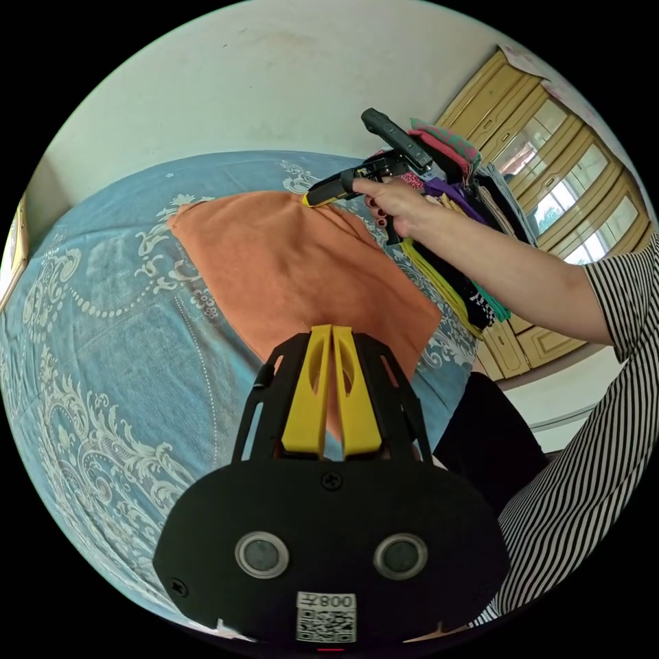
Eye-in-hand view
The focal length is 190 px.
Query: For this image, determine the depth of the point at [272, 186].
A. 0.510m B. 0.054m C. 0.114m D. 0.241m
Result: A
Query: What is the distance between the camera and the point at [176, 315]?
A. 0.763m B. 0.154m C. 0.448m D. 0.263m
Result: D
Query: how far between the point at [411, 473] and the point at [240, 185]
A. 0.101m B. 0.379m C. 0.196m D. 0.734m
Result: D
